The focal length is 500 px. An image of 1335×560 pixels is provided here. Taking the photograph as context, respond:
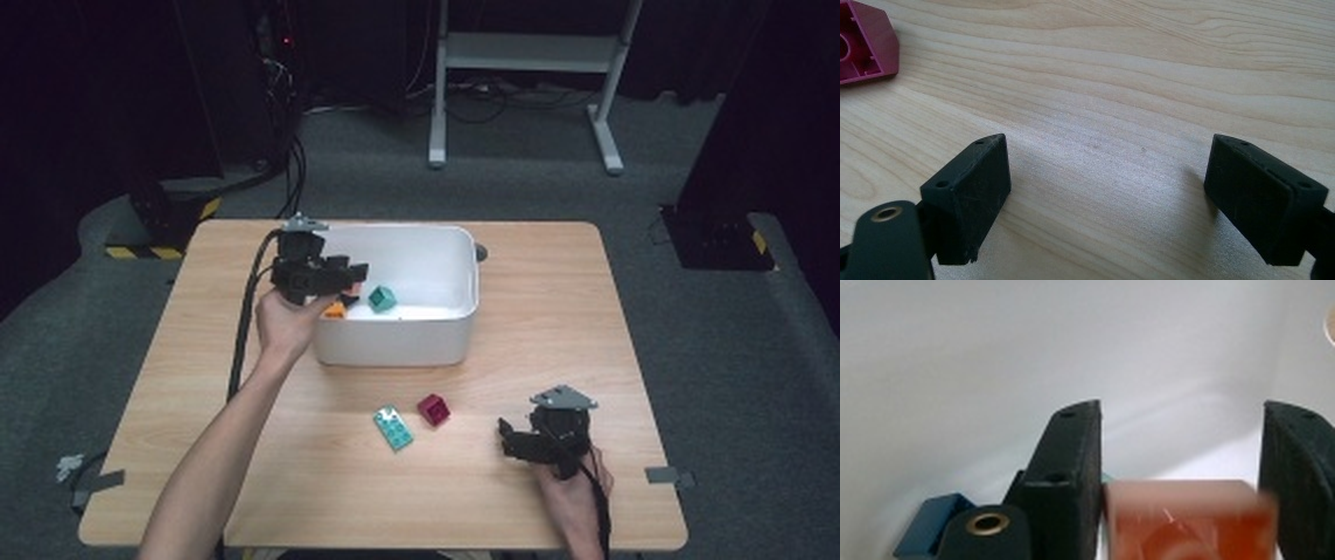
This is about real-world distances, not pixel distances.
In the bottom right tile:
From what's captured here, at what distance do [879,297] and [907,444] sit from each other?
0.257ft

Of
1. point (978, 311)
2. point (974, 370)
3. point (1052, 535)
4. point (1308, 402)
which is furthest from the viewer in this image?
point (1308, 402)

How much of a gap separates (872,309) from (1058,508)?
119 mm

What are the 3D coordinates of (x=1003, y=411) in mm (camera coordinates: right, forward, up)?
(-40, 245, 4)

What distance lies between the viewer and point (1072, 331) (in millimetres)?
227

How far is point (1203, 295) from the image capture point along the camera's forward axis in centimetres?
25.6

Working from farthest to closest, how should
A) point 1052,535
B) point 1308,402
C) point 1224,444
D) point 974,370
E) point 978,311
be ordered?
1. point 1224,444
2. point 1308,402
3. point 974,370
4. point 978,311
5. point 1052,535

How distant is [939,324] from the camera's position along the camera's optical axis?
0.606 feet

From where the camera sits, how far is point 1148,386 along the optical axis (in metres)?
0.297

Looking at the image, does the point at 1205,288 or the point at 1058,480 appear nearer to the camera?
the point at 1058,480

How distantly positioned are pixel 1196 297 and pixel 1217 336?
41mm

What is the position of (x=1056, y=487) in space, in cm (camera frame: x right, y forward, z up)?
(-0.4, 7.5, -1.0)

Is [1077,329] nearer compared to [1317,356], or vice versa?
[1077,329]

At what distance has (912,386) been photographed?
0.200 metres

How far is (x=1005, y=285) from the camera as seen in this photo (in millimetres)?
187

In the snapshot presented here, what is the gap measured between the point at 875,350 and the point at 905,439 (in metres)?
0.055

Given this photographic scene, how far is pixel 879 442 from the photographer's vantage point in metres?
0.211

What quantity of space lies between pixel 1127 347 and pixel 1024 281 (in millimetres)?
83

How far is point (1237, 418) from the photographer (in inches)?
12.49

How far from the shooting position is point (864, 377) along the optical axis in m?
0.183

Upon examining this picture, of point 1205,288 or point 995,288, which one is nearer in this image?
point 995,288

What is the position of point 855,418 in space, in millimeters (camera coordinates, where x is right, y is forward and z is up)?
(-86, 193, 0)
